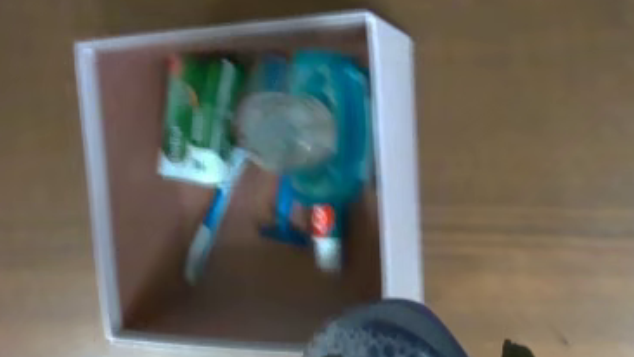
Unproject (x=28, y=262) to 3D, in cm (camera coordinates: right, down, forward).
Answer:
(-25.3, 7.5, 53.4)

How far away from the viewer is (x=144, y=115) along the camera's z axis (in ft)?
1.39

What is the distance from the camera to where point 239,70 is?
1.338 feet

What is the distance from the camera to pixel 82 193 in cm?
50.3

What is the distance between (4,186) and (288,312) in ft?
0.96

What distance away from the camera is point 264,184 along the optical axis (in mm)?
434

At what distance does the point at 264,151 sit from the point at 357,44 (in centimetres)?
18.3

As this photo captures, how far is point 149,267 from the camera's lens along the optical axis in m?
0.42

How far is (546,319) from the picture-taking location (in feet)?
1.19

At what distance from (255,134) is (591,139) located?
0.23 m

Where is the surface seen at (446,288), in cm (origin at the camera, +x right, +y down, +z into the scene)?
(9.2, 7.8, 38.8)

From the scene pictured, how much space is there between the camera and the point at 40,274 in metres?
0.53

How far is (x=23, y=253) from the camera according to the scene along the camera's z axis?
1.755ft

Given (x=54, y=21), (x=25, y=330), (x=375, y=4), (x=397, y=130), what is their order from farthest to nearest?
(x=25, y=330) → (x=54, y=21) → (x=375, y=4) → (x=397, y=130)

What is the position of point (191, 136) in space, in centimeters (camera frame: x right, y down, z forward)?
(-8.6, -3.0, 40.8)

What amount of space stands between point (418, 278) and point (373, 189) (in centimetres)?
7.0

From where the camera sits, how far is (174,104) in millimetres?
417

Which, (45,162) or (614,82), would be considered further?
(45,162)

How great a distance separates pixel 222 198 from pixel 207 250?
4.5 centimetres

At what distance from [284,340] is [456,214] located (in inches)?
5.55

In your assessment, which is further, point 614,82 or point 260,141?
point 614,82

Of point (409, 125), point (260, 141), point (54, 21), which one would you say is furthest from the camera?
point (54, 21)
